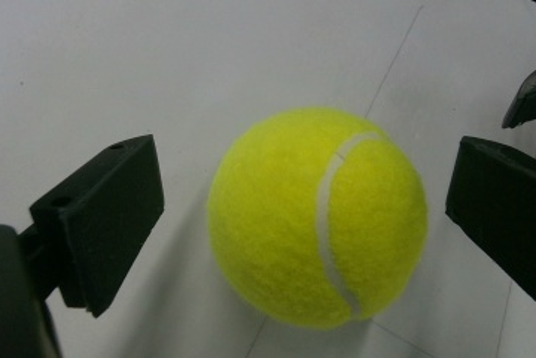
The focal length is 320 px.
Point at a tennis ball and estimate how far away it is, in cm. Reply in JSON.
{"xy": [317, 208], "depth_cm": 7.2}
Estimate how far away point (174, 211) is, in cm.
12.9
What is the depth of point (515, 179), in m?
0.071
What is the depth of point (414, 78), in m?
0.184
